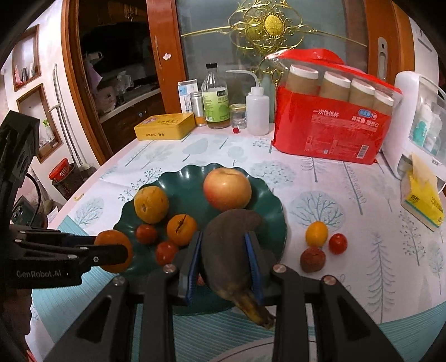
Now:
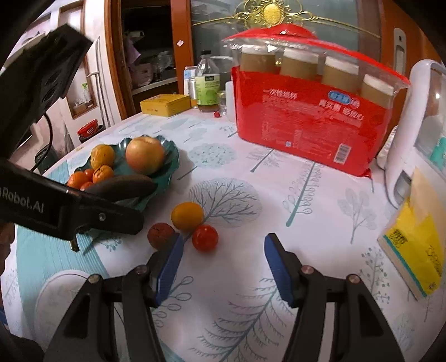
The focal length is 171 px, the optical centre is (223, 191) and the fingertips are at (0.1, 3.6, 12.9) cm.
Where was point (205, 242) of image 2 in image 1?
[345, 245]
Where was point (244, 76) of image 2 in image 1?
[295, 97]
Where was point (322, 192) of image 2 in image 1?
[362, 184]
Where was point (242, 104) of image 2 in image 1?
[289, 122]
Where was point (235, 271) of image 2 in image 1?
[359, 255]
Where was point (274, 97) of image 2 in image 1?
[321, 116]
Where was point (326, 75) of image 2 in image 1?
[356, 97]
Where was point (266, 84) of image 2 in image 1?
[316, 106]
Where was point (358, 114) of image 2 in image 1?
[375, 123]
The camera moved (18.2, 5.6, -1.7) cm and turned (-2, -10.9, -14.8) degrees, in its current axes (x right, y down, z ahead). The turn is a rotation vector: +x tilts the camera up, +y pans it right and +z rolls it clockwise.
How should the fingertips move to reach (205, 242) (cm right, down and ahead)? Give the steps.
Same point in image 1: (345, 245)
Lens distortion: too large to triangulate
Depth by eye ≈ 16.1 cm
Right of the camera ≈ -1.8 cm
Down from the camera ≈ 5.0 cm
From the fingertips = (right, down, depth) - fingertips = (-1.8, 5.0, 16.1) - (0.1, 3.6, 12.9) = (-1.9, 1.4, 3.2) cm
Between the fingers? no
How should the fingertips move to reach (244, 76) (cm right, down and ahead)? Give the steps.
Same point in image 1: (295, 97)
Lens distortion: too large to triangulate
Depth by eye ≈ 22.8 cm
Right of the camera ≈ 3.3 cm
Down from the camera ≈ -18.6 cm
From the fingertips = (right, down, depth) - fingertips = (3.3, -18.6, 22.8) - (0.1, 3.6, 12.9) = (3.2, -22.2, 9.9) cm
Between the fingers? no
